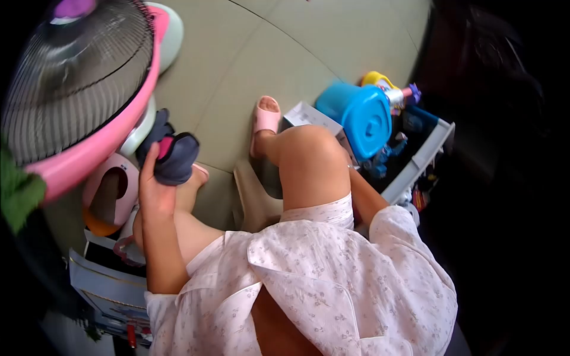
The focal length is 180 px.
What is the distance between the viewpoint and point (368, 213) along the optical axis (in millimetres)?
380

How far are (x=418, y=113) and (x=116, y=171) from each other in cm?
147.0

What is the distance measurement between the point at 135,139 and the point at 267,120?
521 mm

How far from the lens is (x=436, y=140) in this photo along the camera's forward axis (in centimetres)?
60.9

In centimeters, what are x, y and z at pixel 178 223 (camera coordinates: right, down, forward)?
(-19.4, 9.4, 31.4)

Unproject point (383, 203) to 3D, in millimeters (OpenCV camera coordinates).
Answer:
(249, 67, 372)

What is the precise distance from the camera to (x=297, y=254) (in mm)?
206

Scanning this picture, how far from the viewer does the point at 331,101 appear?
63.0 cm

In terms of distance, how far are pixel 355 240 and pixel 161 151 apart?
0.314m

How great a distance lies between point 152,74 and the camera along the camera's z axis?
0.226 m

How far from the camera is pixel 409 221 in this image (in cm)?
25.8

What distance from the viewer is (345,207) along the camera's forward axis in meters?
0.329

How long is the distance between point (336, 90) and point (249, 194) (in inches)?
19.20

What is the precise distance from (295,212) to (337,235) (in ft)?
0.475

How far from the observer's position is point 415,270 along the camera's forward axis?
0.440 feet

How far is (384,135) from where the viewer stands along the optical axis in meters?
0.640

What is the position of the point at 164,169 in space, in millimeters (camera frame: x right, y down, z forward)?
(-183, -9, 257)

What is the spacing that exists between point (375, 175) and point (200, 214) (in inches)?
41.05
